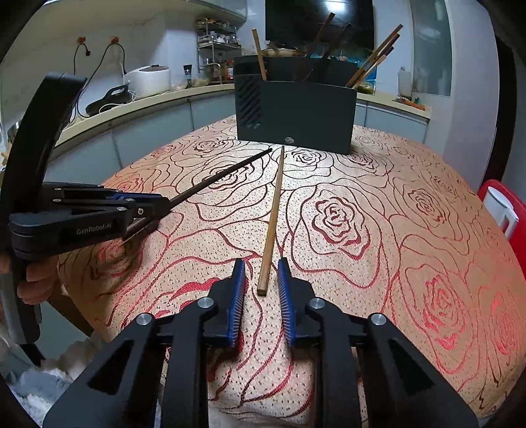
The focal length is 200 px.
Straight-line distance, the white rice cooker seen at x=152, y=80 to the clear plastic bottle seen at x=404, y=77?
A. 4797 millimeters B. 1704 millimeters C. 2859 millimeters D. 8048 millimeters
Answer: B. 1704 millimeters
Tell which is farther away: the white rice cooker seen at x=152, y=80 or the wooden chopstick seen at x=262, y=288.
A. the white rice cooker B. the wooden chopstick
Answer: A. the white rice cooker
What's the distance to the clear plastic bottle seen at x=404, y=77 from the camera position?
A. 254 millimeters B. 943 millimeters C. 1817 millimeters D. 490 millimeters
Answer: B. 943 millimeters
